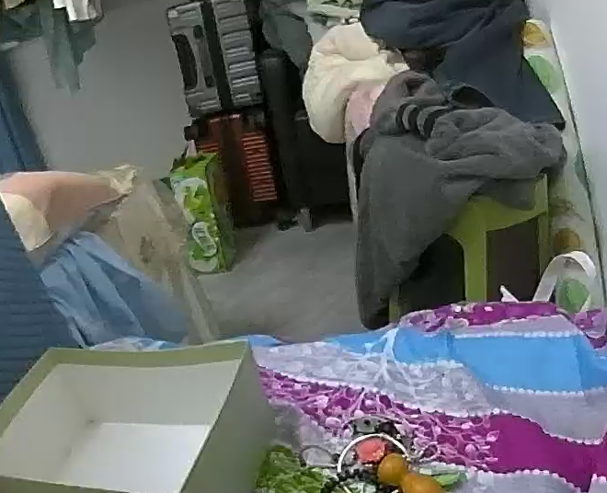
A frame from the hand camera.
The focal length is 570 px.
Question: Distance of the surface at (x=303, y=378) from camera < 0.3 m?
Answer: no

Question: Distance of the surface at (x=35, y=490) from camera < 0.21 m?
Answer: no

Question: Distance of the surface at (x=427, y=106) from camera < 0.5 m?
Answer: no

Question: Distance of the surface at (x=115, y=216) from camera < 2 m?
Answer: yes

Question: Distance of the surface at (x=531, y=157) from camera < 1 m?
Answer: yes

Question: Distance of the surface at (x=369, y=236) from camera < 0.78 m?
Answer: no

